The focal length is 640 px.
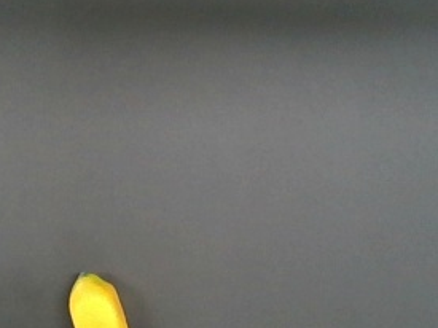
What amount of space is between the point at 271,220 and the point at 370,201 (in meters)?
0.096

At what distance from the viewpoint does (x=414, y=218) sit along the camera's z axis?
630mm

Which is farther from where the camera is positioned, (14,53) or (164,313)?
(164,313)

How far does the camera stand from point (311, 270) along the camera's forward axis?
62.5cm

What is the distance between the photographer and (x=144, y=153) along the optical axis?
596 millimetres

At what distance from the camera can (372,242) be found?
628 mm

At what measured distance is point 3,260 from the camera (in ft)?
1.942

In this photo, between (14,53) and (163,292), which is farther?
(163,292)

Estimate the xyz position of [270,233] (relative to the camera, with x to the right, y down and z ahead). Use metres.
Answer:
(0.048, 0.067, 0.616)

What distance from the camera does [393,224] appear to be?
0.629 meters

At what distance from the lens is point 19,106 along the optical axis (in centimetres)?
57.8

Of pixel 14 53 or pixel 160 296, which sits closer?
pixel 14 53

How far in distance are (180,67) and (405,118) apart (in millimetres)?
216

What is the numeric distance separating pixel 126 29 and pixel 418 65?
0.897ft

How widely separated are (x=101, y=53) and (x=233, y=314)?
28.2cm

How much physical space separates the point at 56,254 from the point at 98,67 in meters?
0.183

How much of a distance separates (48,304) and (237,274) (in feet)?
0.613

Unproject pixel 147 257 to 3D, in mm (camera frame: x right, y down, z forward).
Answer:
(-69, 90, 606)

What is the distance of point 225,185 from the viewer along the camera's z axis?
0.607 meters

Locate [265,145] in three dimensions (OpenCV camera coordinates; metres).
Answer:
(0.043, -0.017, 0.606)

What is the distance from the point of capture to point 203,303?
617 millimetres
